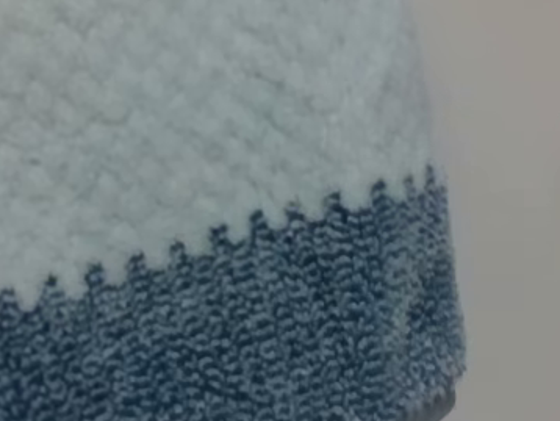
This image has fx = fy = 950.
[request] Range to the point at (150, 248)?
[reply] 176 mm
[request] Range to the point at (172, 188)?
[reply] 179 mm
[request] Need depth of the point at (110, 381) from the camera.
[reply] 171 mm
